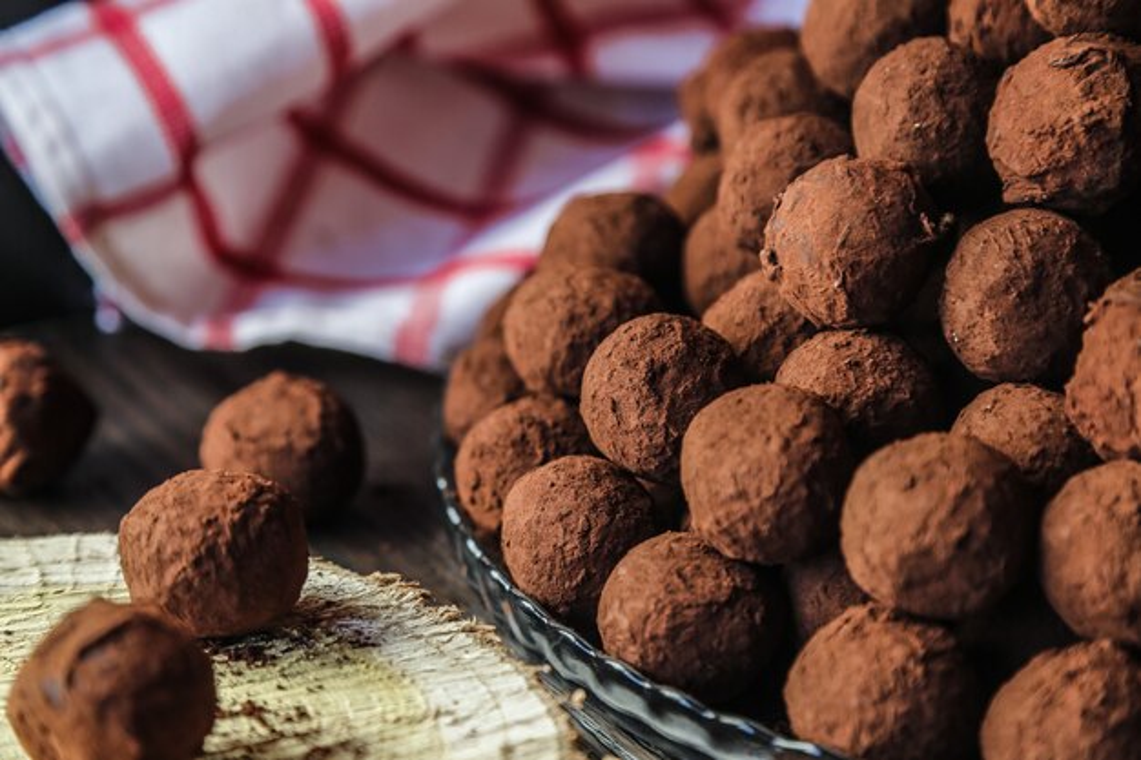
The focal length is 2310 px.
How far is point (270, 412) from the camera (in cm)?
44.8
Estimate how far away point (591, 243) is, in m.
0.419
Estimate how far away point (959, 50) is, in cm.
37.0
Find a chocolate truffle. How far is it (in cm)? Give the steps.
Position in the image: (937, 525)
Edges: (841, 531), (1034, 520)
Size in pixels = sqrt((1034 - 841)**2 + (531 - 520)**2) = 193 px
Real size ~ 2.7 cm
Depth = focal length * real size / size in pixels = 2310 * 2.7 / 193 = 32.3 cm
